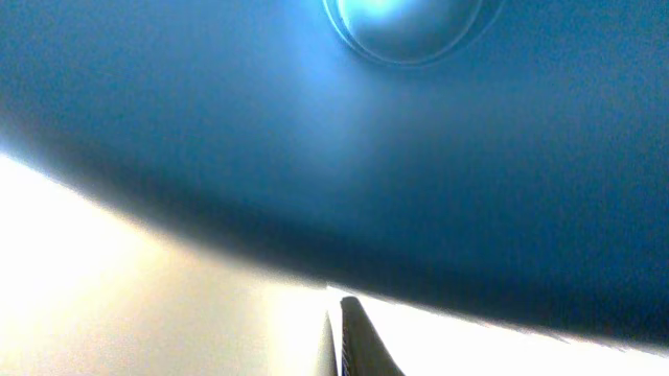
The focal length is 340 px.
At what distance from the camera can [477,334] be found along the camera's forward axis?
201mm

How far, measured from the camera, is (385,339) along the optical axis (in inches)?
8.25

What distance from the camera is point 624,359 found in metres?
0.191

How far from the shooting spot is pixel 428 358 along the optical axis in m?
0.211

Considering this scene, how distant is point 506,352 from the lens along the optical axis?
7.92 inches

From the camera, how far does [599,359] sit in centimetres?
19.3

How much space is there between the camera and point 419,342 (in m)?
0.208

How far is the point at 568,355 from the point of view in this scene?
0.196 meters
